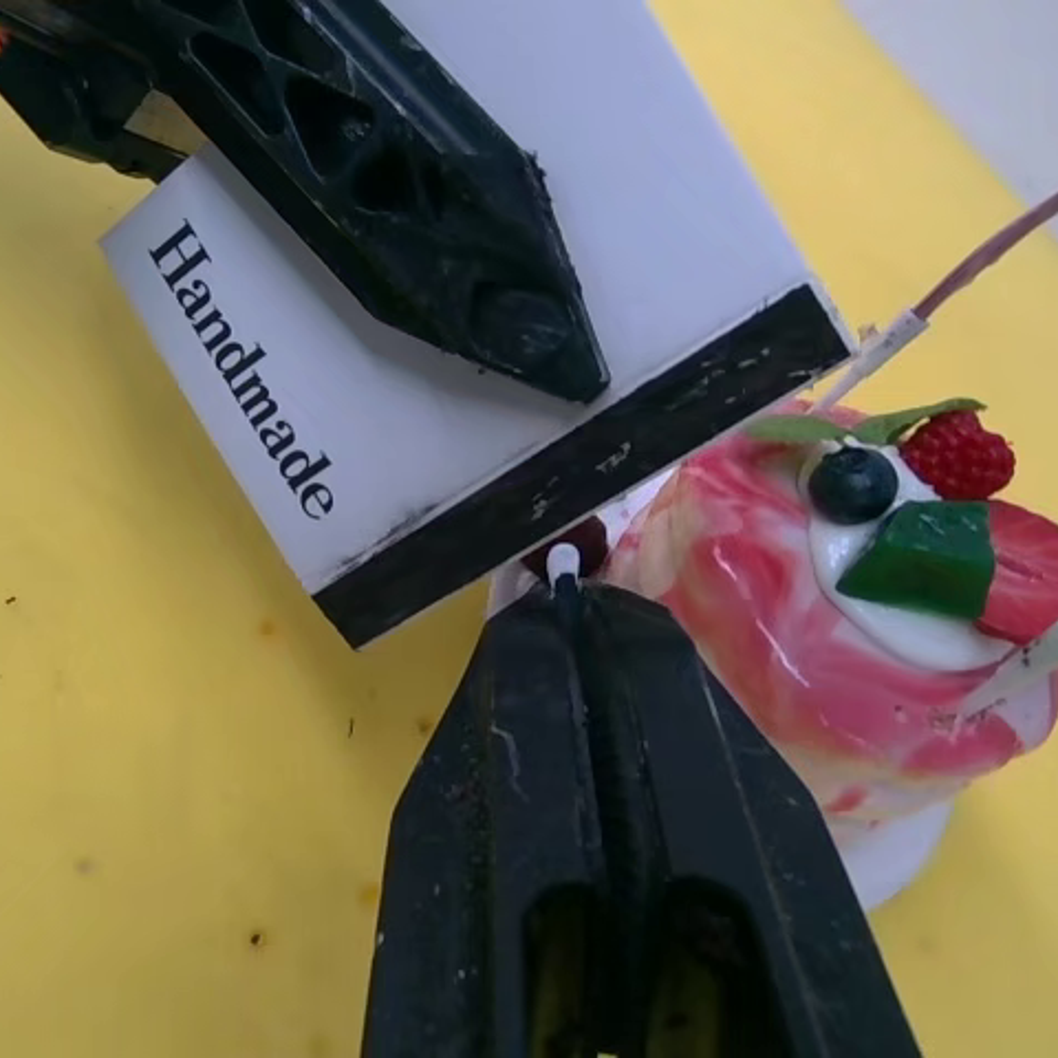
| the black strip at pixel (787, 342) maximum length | 0.079 m. |
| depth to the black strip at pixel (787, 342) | 0.105 m. |
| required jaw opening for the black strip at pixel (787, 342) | 0.010 m. |
